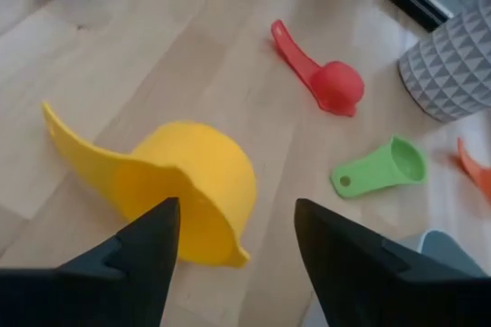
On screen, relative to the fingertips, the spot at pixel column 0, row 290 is lower.
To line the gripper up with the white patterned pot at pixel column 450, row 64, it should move 30.2 cm right and 4.4 cm up.
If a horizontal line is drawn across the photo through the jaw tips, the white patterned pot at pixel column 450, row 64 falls above it.
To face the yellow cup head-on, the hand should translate 2.0 cm left and 1.0 cm up.
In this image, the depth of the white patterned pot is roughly 38.1 cm.
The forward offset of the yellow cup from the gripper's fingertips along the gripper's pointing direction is 2.6 cm.
